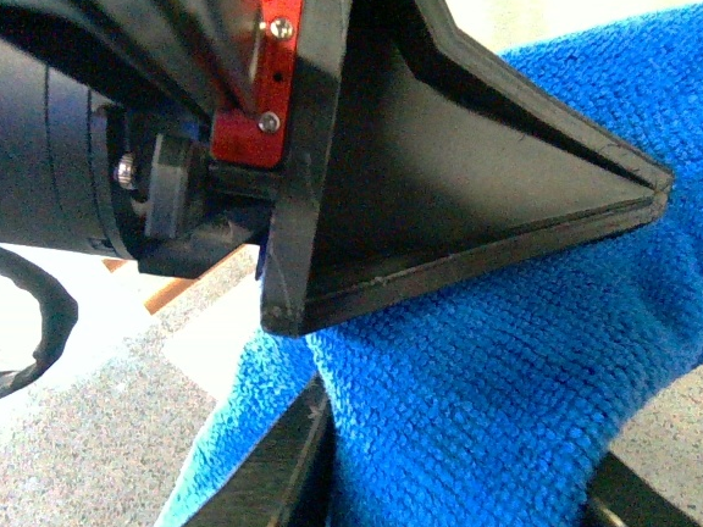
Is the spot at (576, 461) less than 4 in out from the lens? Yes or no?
yes
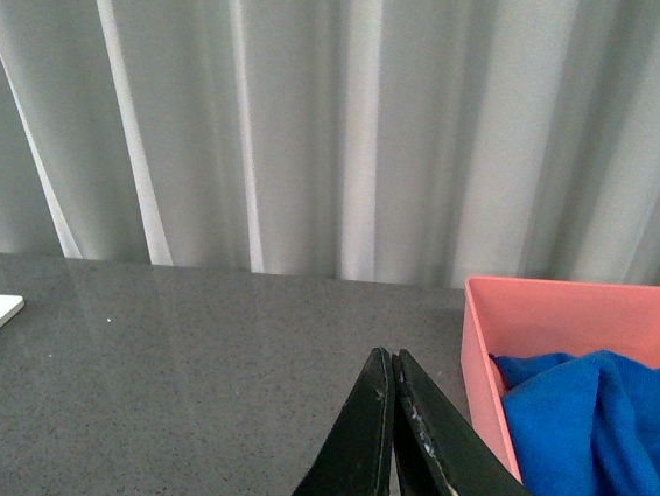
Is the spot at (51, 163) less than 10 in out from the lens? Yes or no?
no
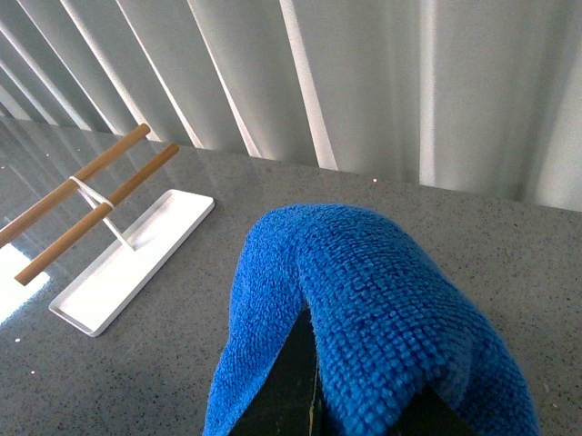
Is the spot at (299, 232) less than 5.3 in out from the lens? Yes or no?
yes
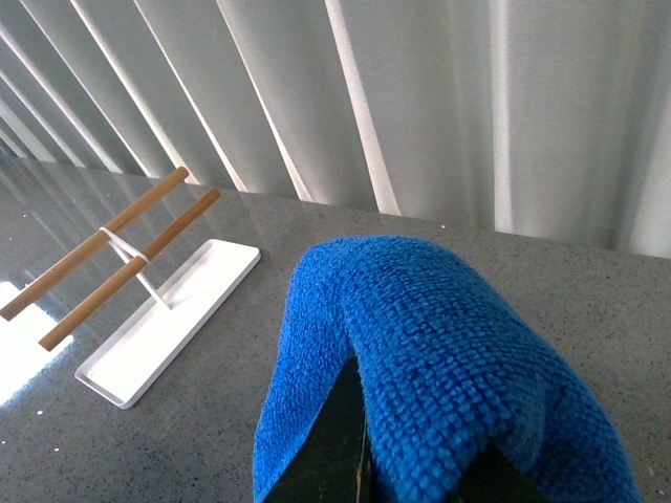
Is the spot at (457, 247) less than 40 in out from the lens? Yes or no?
yes
